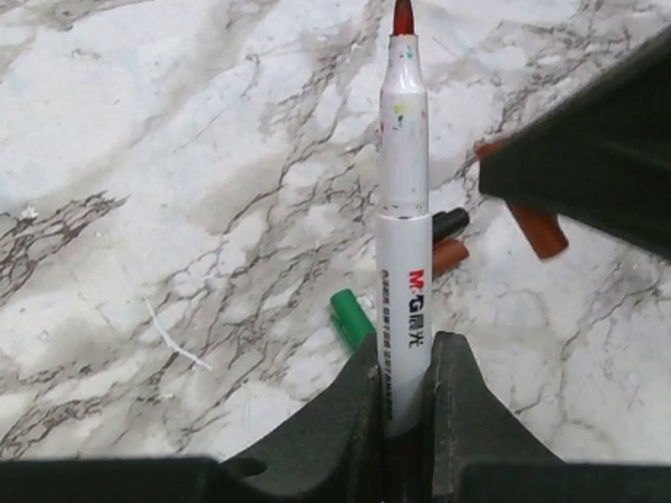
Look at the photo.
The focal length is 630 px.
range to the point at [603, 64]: 382 mm
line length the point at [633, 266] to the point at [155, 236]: 242 mm
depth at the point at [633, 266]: 323 mm
